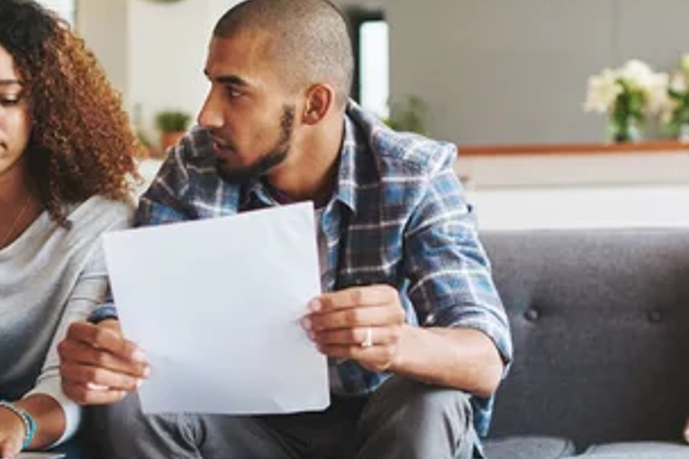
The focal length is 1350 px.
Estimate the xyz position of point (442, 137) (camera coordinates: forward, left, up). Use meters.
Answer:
(6.61, -0.48, 0.45)

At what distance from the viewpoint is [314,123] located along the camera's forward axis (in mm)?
1931

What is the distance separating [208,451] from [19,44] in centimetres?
69

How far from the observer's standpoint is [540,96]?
21.2 feet

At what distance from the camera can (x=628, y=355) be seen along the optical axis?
2.22 metres

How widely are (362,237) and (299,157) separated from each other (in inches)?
5.9

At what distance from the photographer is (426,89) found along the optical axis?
21.7 ft

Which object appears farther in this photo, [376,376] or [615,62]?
[615,62]

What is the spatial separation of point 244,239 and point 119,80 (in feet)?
19.7

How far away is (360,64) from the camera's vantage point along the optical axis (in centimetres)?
676

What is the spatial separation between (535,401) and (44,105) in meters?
0.93

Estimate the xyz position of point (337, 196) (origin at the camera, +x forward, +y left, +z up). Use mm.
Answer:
(1915, 10, 47)

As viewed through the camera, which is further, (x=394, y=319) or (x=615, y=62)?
(x=615, y=62)

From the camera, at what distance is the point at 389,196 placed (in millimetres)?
1902

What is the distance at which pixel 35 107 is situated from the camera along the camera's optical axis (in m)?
2.05

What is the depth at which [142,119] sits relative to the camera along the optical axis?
642 cm

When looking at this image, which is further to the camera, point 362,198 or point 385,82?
point 385,82

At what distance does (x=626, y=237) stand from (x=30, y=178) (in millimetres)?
994

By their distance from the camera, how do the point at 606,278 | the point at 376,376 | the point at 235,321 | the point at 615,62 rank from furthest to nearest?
1. the point at 615,62
2. the point at 606,278
3. the point at 376,376
4. the point at 235,321

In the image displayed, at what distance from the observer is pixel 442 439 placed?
166 cm

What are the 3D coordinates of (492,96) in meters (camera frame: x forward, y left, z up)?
(6.52, -0.71, 0.64)

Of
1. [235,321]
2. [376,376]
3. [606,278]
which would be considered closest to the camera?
[235,321]

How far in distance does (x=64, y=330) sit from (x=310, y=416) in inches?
14.4
